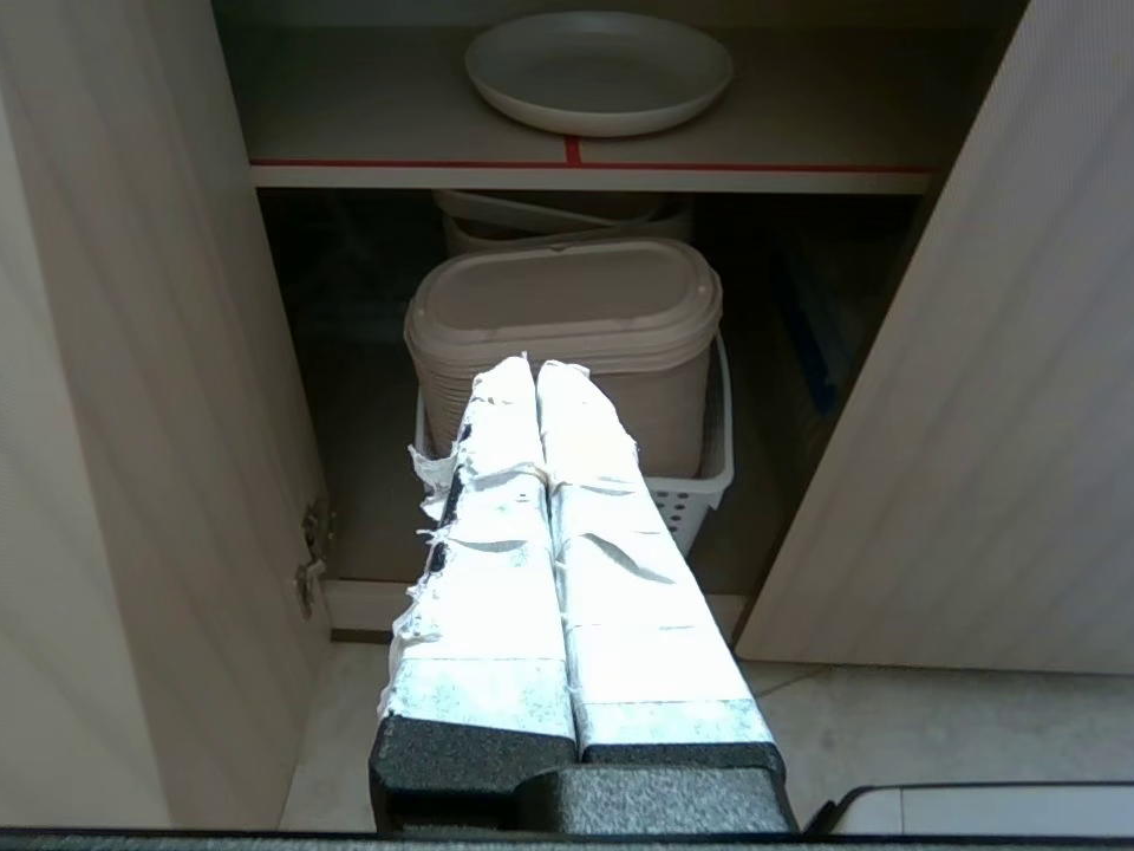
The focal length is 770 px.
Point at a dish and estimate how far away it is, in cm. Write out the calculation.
Location: (598, 71)
Edge pixels: (467, 74), (734, 74)
Apparent span = 734 − 467 = 267 px
True span ≈ 19.9 cm
Distance = focal length × true span ÷ apparent span = 770 × 19.9 ÷ 267 = 57.4 cm
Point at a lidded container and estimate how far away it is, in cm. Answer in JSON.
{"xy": [564, 319], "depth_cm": 56.4}
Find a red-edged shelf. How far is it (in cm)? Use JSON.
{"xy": [373, 112], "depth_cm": 58.5}
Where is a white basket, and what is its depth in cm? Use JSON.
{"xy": [699, 484], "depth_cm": 60.9}
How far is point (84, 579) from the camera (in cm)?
35.1
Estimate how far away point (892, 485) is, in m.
0.550
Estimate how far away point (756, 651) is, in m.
0.731
